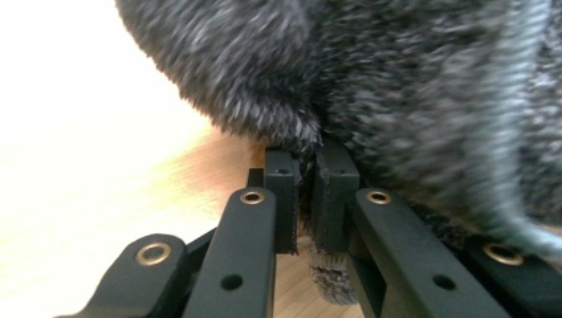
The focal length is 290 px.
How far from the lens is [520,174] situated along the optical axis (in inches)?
2.55

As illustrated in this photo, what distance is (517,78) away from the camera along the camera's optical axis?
0.198 feet

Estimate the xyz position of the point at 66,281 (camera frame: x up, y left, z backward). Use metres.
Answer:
(-0.056, 0.098, -0.131)

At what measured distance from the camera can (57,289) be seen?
128 millimetres

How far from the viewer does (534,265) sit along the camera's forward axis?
2.27 inches

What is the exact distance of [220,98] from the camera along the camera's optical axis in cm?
8.8

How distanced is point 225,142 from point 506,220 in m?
0.156

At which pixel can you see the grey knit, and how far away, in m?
(398, 100), 0.079 m

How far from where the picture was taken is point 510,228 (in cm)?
6.2

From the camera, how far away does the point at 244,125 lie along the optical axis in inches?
3.62

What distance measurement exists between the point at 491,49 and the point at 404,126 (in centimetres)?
2.5

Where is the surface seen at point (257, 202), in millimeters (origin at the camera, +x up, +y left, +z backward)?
(-11, 6, -75)

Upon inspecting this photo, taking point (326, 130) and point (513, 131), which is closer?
point (513, 131)

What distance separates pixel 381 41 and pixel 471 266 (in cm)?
6.0

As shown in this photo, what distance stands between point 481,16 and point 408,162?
37 mm

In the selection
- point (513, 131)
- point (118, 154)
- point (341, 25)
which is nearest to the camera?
point (513, 131)

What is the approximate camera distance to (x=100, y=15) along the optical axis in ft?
0.831

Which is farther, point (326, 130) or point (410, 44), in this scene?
point (326, 130)
